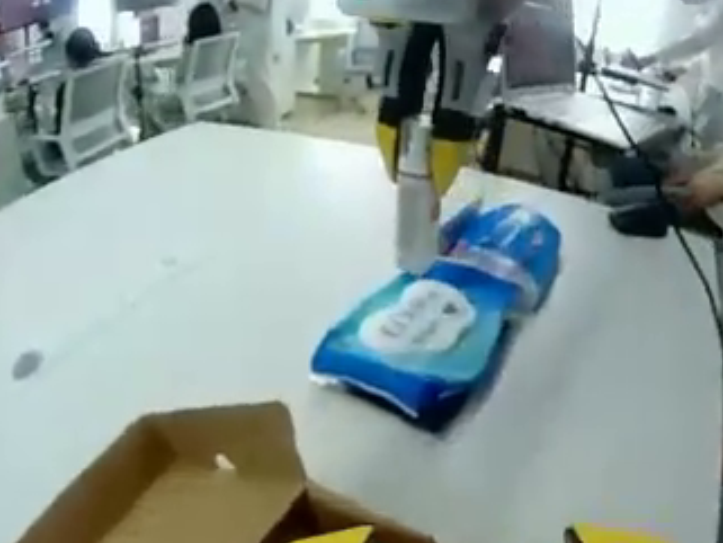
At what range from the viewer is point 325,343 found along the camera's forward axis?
35.9cm

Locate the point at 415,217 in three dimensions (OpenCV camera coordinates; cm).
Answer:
(3.9, -4.0, 35.2)

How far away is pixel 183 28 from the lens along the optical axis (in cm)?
333.5

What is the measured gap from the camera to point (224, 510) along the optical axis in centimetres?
21.0

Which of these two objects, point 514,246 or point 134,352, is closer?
point 134,352

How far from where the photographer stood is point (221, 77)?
3035 mm

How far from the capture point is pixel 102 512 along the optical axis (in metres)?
0.247

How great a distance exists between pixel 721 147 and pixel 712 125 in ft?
1.977

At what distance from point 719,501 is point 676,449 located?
2.24 inches

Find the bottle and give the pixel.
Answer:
[413, 224]

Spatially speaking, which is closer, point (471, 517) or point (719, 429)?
point (471, 517)

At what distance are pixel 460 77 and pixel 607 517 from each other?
306 mm

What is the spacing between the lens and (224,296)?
1.587 feet

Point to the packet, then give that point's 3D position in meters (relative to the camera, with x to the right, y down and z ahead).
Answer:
[435,307], at (0.063, 0.030, 0.398)

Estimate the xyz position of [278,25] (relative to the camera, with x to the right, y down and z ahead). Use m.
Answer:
(-0.751, -1.924, 3.388)

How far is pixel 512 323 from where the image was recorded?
1.420 feet

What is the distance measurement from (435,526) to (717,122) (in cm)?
243.4

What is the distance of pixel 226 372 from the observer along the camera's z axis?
1.273 ft

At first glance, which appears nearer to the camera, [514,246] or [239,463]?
[239,463]
